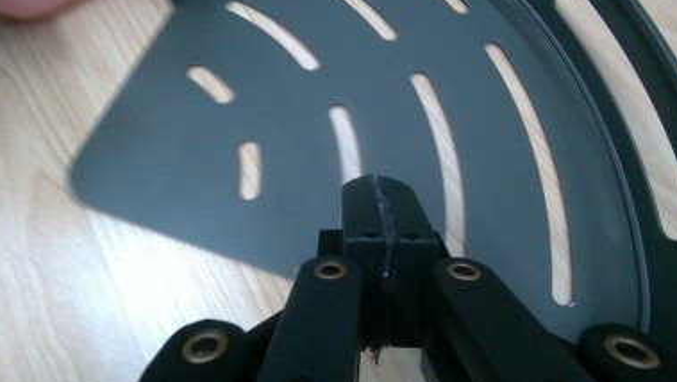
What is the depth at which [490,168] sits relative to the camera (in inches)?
6.12

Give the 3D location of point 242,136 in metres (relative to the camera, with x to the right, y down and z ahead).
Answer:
(-0.039, -0.022, 0.156)

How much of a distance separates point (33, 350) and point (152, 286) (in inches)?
1.63

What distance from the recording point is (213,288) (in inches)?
5.35

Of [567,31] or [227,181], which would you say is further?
[567,31]

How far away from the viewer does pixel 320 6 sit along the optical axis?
0.182 m

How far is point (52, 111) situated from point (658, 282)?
231 millimetres

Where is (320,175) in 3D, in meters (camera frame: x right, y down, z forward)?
(-0.007, -0.006, 0.152)

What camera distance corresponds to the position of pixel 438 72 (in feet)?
0.561

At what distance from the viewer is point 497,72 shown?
0.565 feet

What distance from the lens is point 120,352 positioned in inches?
5.01

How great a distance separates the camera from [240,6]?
18.0cm

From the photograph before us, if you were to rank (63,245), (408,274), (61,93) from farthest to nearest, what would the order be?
(61,93) → (63,245) → (408,274)

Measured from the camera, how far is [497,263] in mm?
142

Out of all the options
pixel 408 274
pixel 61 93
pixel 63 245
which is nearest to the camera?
pixel 408 274

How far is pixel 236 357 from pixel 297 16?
0.162 m

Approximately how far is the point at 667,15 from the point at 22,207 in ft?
0.982

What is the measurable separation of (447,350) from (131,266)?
0.377 ft

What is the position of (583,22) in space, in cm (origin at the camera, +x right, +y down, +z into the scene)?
(10.9, -7.5, 17.2)

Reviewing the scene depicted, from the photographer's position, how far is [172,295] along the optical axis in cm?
13.4

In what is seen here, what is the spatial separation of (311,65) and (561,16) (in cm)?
11.3

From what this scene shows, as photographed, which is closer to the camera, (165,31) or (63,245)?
(63,245)

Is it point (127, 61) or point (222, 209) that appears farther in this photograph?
point (127, 61)
